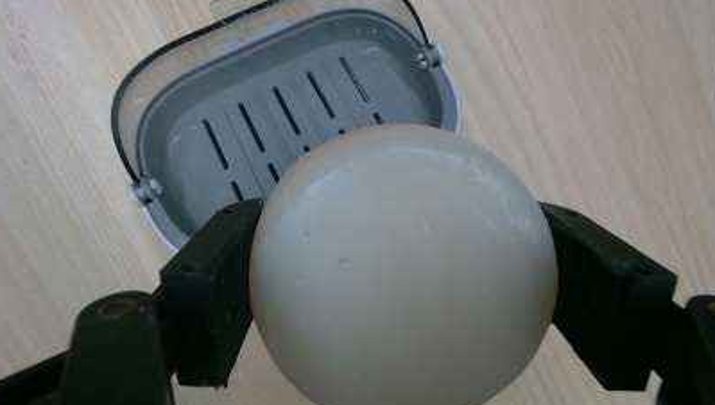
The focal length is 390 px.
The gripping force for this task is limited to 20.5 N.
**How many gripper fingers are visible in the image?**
Two fingers.

**how far the spot at column 192, row 9 from the spot at column 124, row 65
(in millimetres)**
42 mm

**Note to self: check how much farther the spot at column 538, row 380 is from the camera than the point near column 402, row 266. (in millimetres)**
150 mm

**I need to know: is the spot at column 386, row 361 over 50 mm from the camera?**
yes

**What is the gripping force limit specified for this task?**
The gripping force limit is 20.5 N.

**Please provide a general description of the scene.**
A black two-fingered gripper holds a smooth, rounded object in the foreground. Behind it, a slotted tray-like container with a transparent lid rests on a light wood-grain surface.

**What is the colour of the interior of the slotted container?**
Grey.

